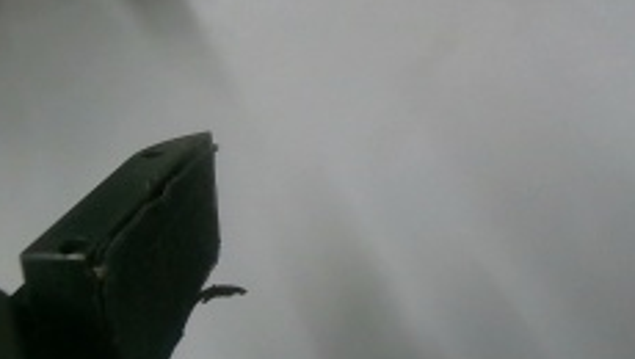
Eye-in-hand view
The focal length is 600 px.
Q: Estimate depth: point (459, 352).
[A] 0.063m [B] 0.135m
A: [B] 0.135m
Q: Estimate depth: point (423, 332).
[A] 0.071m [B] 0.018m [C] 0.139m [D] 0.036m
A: [C] 0.139m
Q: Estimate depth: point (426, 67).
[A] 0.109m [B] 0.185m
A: [B] 0.185m
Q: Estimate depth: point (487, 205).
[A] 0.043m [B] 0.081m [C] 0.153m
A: [C] 0.153m
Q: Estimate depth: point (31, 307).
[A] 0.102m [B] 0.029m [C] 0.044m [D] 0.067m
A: [D] 0.067m
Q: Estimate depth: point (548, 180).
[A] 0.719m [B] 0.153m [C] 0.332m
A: [B] 0.153m
